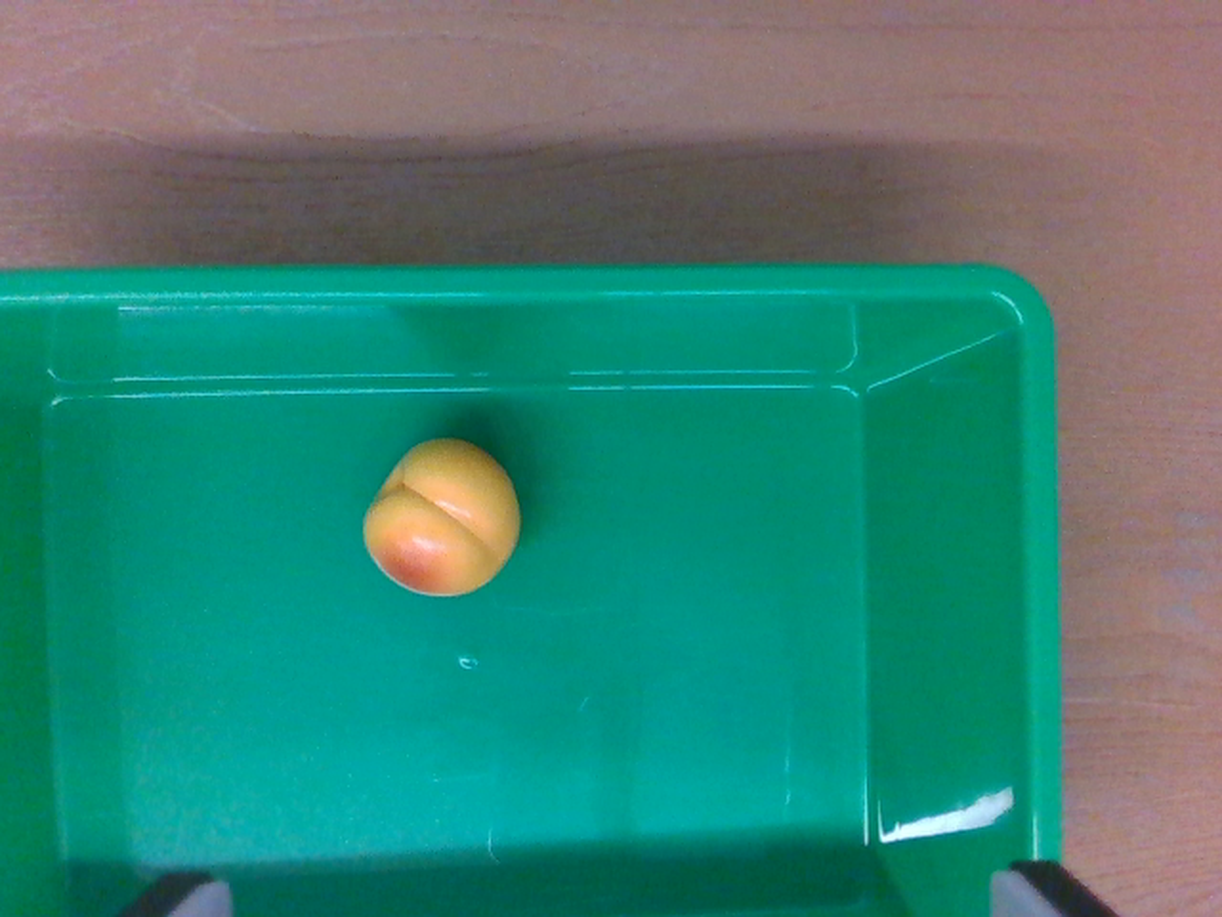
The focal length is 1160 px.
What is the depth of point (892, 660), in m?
0.486
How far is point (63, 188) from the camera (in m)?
0.489
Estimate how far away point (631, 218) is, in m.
0.502
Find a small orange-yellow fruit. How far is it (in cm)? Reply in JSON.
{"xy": [443, 520], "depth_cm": 44.6}
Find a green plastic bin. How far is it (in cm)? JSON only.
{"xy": [749, 682], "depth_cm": 50.4}
